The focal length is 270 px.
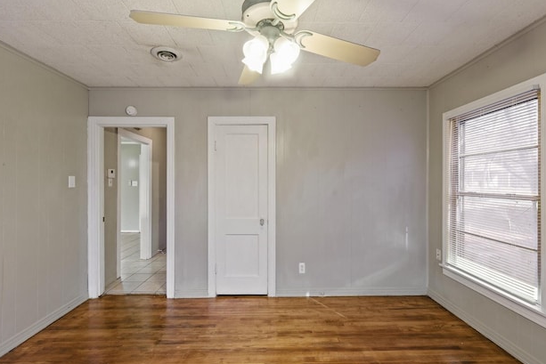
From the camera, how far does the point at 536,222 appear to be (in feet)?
6.12

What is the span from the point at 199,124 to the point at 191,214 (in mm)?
1049

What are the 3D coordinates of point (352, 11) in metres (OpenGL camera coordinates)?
(0.51, 1.09, -1.69)

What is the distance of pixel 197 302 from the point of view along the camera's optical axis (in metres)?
2.93

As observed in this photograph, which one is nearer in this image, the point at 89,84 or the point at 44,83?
the point at 44,83

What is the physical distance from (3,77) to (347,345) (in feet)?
11.4

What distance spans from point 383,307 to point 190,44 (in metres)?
3.11

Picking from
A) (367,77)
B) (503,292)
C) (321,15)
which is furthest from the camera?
(367,77)

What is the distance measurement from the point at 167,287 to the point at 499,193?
3.40m

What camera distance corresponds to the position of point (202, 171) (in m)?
3.05

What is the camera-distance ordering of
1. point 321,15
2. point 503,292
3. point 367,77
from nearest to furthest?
point 321,15, point 503,292, point 367,77

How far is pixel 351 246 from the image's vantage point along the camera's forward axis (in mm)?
3071

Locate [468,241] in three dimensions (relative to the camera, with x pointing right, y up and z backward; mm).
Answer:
(1849, -564, -2514)

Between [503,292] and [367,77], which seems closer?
[503,292]

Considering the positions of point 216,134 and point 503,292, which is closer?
point 503,292

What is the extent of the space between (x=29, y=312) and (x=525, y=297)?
13.0 ft

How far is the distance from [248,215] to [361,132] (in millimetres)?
1623

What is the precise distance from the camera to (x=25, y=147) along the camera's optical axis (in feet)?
7.37

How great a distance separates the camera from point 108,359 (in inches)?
79.4

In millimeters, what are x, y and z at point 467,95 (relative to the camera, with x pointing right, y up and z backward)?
(1817, 809, -2476)

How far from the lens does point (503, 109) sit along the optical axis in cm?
213

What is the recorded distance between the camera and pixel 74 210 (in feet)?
9.25

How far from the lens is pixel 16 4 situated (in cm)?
162
